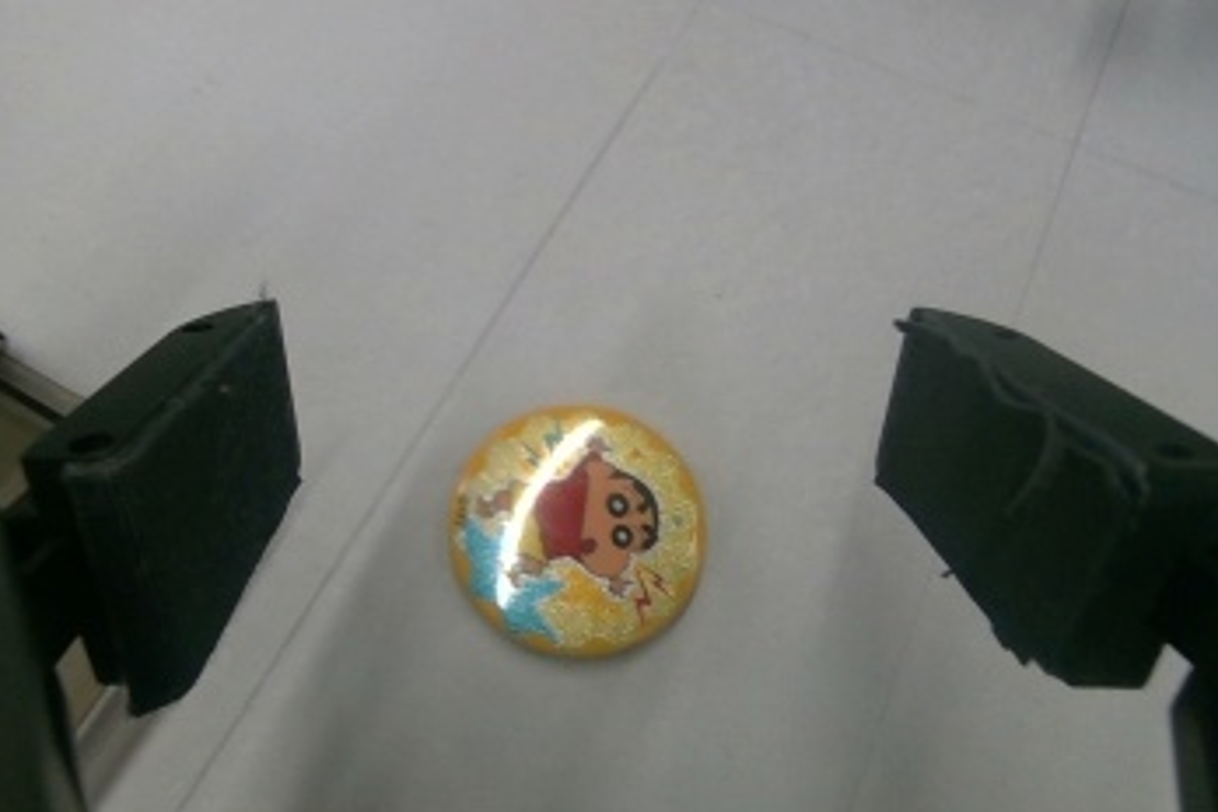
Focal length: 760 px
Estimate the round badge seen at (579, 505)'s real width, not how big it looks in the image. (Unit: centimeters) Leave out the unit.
4.3

